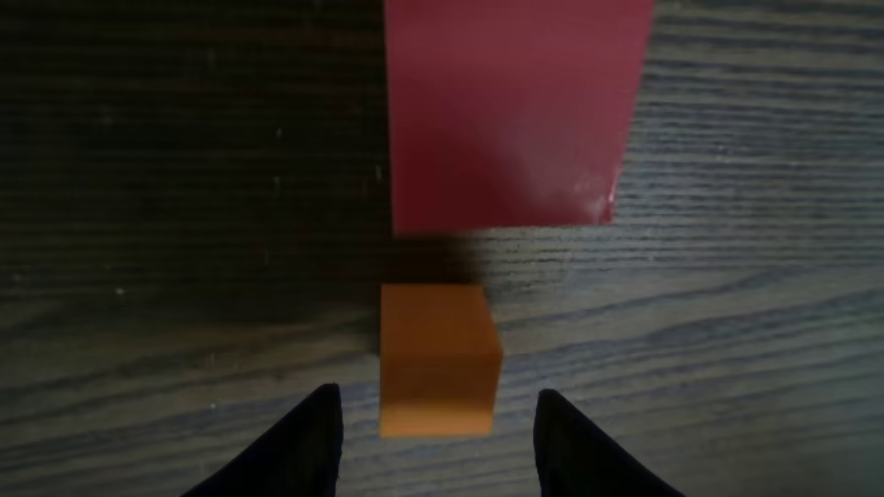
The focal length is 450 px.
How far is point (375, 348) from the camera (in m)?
0.12
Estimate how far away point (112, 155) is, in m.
0.09
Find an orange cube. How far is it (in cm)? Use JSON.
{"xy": [435, 361], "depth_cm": 8.9}
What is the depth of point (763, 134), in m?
0.10
